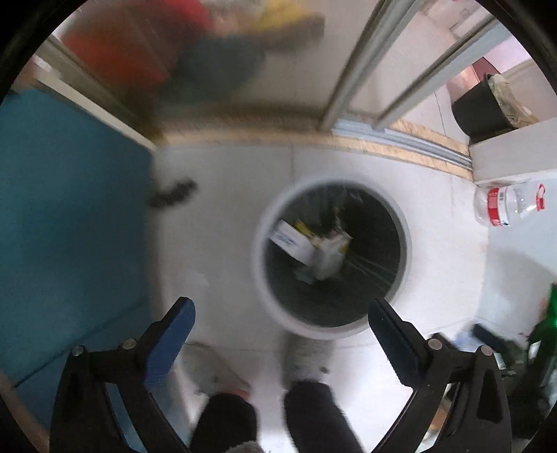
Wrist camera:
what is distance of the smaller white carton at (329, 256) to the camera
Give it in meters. The smaller white carton at (329, 256) lies at roughly 0.379 m from the camera.
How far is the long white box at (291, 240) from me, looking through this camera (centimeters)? The long white box at (291, 240) lies at roughly 32.3 cm from the camera.
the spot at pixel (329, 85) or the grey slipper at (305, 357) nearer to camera Of the spot at pixel (329, 85) and the grey slipper at (305, 357), nearest the camera position is the spot at pixel (329, 85).
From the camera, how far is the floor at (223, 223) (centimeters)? Looking through the camera, the floor at (223, 223) is about 54.7 cm away.
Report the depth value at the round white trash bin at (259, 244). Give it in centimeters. The z-distance from the camera to the round white trash bin at (259, 244) is 29.7 cm.
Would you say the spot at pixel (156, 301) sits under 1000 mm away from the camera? yes
